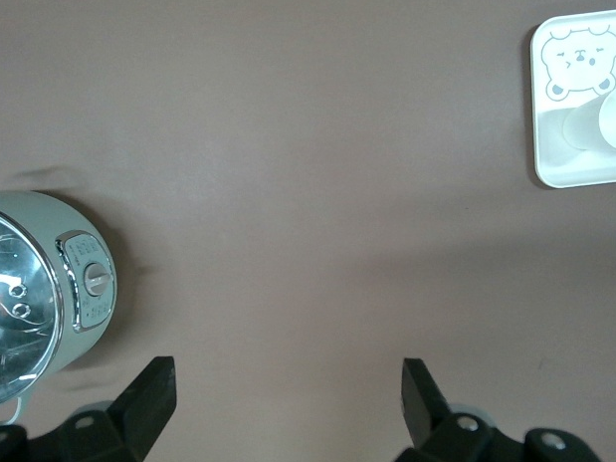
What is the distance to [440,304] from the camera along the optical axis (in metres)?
0.551

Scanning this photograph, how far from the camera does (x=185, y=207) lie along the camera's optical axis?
1.776 ft

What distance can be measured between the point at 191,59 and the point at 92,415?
1.667 ft

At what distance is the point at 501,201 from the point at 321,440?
0.438m

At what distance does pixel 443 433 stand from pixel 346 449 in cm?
55.4

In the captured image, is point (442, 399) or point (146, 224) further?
point (146, 224)

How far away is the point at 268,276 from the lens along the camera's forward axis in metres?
0.551

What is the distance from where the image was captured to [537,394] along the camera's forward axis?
564 millimetres

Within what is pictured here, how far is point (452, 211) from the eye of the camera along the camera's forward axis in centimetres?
53.5

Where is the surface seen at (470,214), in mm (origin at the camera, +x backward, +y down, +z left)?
(-535, -23, -227)

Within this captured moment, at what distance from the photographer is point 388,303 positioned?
1.811ft

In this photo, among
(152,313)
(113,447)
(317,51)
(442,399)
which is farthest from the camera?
(152,313)

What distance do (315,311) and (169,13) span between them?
17.76 inches

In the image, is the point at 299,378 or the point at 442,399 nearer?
the point at 442,399

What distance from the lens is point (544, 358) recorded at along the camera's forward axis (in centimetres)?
55.7

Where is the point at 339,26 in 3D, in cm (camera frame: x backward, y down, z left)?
(-51.0, -27.1, -4.2)

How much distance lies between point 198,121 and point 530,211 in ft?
1.565

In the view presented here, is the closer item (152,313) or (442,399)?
(442,399)

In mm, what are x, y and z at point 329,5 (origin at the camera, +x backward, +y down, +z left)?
(-507, -298, -29)

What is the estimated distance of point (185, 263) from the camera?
551mm

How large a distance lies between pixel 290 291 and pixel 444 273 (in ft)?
0.726

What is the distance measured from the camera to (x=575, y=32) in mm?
503

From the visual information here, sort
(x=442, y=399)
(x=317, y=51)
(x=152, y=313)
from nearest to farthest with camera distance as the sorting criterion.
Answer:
1. (x=442, y=399)
2. (x=317, y=51)
3. (x=152, y=313)
